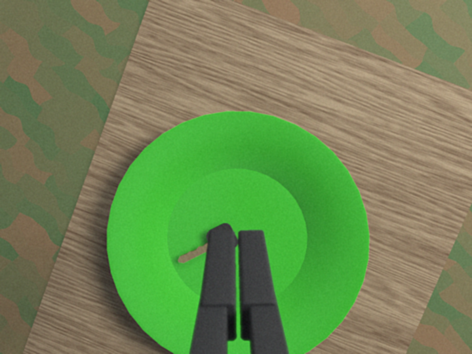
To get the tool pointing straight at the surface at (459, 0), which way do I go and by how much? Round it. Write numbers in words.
Right seventeen centimetres; up ten centimetres

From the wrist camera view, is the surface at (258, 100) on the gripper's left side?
No

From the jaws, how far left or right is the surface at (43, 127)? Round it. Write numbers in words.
Left fifteen centimetres

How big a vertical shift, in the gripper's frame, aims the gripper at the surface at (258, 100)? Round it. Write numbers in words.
Up three centimetres

